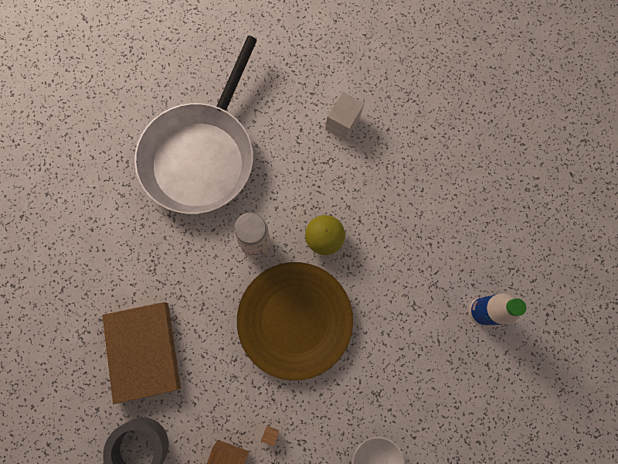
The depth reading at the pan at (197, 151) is 103 cm.
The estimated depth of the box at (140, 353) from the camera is 91 cm.
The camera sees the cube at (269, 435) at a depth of 90 cm.
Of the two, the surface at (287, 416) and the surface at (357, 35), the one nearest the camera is the surface at (287, 416).
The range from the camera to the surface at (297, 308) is 97 cm.
